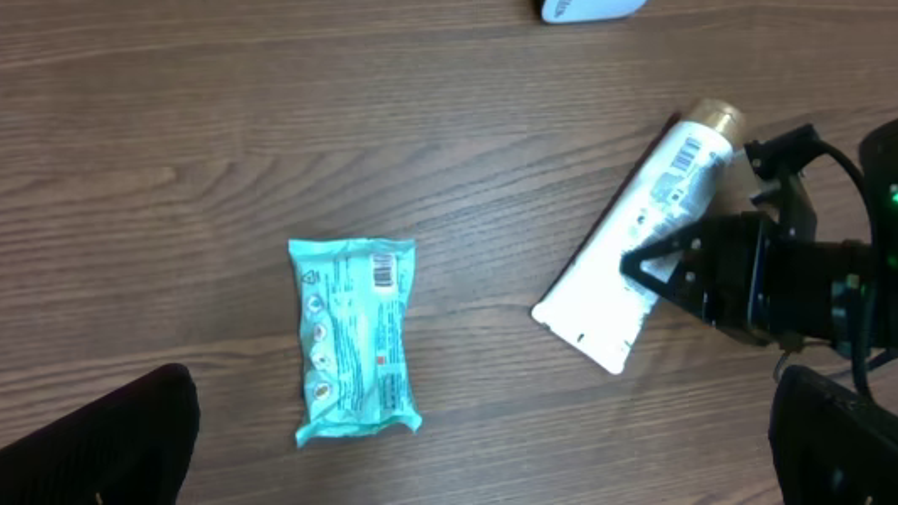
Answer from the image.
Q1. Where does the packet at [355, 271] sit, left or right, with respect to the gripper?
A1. Left

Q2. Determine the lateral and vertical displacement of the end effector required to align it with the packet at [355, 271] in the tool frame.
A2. 3.2 inches to the left / 5.1 inches down

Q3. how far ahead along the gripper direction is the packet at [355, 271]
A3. Around 9.4 inches

